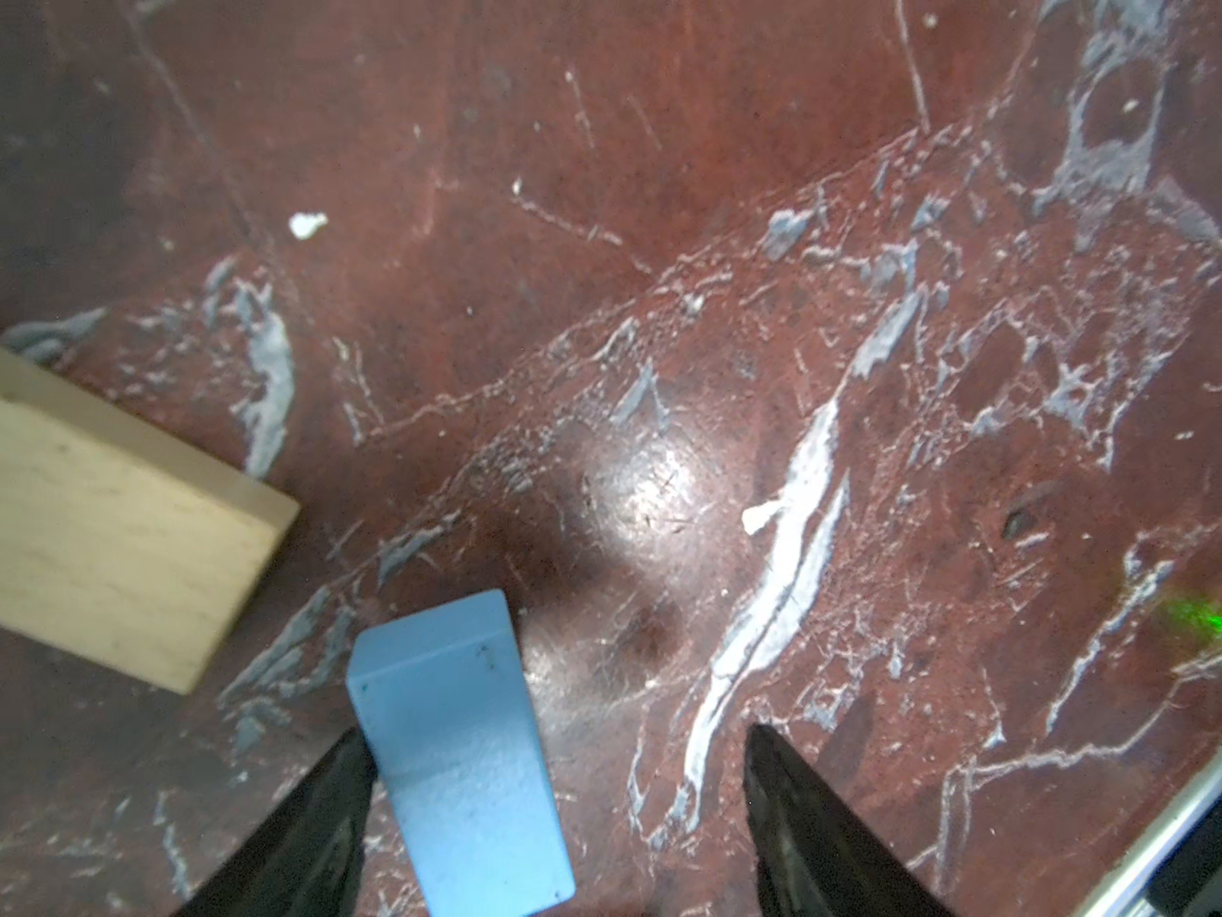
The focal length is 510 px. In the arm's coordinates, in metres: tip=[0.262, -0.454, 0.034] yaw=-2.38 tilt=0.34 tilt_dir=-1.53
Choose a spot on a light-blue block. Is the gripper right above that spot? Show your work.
Light-blue block: pixel (434, 682)
Going straight down, the gripper lands at: (541, 690)
Error right in the image ≈ -0.022 m
Error up in the image ≈ 0.014 m
Image right, in the arm's axes = (cos(yaw), sin(yaw)) = (cos(-2.38), sin(-2.38)) = (-0.724, -0.690)
Image up, in the arm's axes = (-sin(yaw), cos(yaw)) = (0.690, -0.724)
Move = error right · image right + error up · image up = -0.022 · (-0.724, -0.690) + 0.014 · (0.690, -0.724) = (0.026, 0.005) m
Goal = tip + move = (0.262, -0.454) + (0.026, 0.005) = (0.288, -0.449) m
Length of the move = √(0.026² + 0.005²) = 0.026 m
Lined up (within 0.02 m)? 0.026 ≥ 0.02, so no
